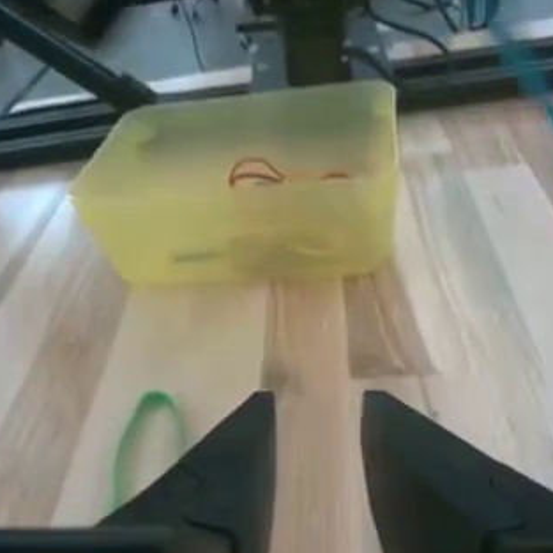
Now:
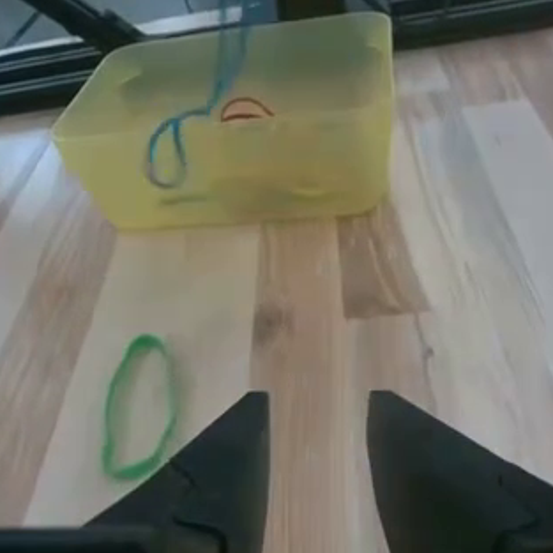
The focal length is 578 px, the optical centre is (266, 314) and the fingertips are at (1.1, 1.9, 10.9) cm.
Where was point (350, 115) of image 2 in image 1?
[357, 182]
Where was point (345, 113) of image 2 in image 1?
[351, 180]
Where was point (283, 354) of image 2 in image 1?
[290, 412]
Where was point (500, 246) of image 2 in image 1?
[503, 310]
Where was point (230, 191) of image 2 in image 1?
[240, 251]
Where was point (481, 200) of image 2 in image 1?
[483, 263]
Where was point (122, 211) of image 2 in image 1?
[135, 266]
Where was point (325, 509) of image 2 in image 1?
out of view
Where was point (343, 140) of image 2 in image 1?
[349, 205]
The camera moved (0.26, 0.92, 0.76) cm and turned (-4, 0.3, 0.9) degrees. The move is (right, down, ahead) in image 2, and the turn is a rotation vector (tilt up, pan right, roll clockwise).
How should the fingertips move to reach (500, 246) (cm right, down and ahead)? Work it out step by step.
In image 1: (503, 310)
Lens distortion: small
Without the rotation = (503, 310) rotated by (4, -0.3, -0.9) degrees = (500, 266)
Parallax in y = 266 - 246 = 20 px
Pixels from centre = 266 - 314 = -48 px
Depth = (focal length · move down - pixels from centre · move ahead) / parallax = (578 · 0.92 - (-48) · 0.76) / 20 = (531.76 - (-36.48)) / 20 = 568.24 / 20 = 28.4 cm
Right of the camera = (x - centre x) · depth / focal length = (500 - 266) · 28.4 / 578 = 11.5 cm
Down from the camera = (y - centre y) · depth / focal length = (246 - 314) · 28.4 / 578 = -3.3 cm
From the fingertips = (right, down, depth) - fingertips = (11.5, -3.3, 28.4) - (1.1, 1.9, 10.9) = (10.4, -5.2, 17.5) cm
If I closed now, would that point be between the fingertips? no
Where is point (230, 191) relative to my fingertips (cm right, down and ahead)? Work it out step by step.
In image 1: (240, 251)
Lens distortion: small
Without the rotation = (240, 251) rotated by (4, -0.3, -0.9) degrees = (235, 210)
Parallax in y = 210 - 191 = 19 px
Pixels from centre = 210 - 314 = -104 px
Depth = (focal length · move down - pixels from centre · move ahead) / parallax = (578 · 0.92 - (-104) · 0.76) / 19 = (531.76 - (-79.04)) / 19 = 610.8 / 19 = 32.1 cm
Right of the camera = (x - centre x) · depth / focal length = (230 - 266) · 32.1 / 578 = -2.0 cm
Down from the camera = (y - centre y) · depth / focal length = (191 - 314) · 32.1 / 578 = -6.8 cm
From the fingertips = (right, down, depth) - fingertips = (-2.0, -6.8, 32.1) - (1.1, 1.9, 10.9) = (-3.1, -8.7, 21.2) cm
If I closed now, would that point be between the fingertips? no
